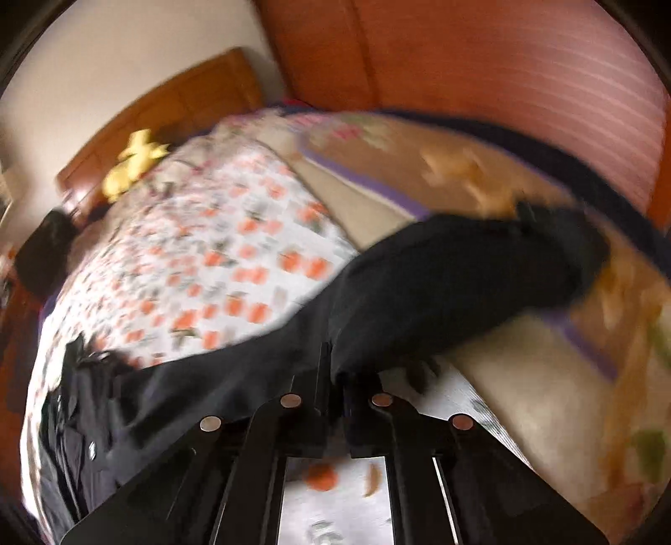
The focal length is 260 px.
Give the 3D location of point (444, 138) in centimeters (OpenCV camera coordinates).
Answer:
(14.0, -18.9, 27.0)

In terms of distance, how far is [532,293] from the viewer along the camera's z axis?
126 millimetres

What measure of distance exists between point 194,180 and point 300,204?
2.067ft

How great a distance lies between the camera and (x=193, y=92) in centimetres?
102.2

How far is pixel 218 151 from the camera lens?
0.89 m

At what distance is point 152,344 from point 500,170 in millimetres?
458

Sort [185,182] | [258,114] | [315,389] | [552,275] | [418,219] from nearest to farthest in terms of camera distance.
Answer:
[315,389] → [552,275] → [418,219] → [185,182] → [258,114]

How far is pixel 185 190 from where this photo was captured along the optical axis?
0.66 meters

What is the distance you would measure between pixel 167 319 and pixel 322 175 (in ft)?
0.91

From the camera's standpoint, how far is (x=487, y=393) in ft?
0.39

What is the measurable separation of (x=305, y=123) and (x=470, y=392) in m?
0.57

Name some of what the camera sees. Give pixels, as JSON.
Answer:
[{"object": "black sleeve", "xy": [461, 268]}]

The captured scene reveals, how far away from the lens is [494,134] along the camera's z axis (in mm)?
261

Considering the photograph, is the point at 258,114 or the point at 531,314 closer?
the point at 531,314

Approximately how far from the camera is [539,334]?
0.12 meters

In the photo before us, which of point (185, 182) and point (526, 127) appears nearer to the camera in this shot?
point (526, 127)

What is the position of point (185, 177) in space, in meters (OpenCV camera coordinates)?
(-0.573, -0.412, 0.803)

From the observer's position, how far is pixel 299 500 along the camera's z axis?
12.5cm
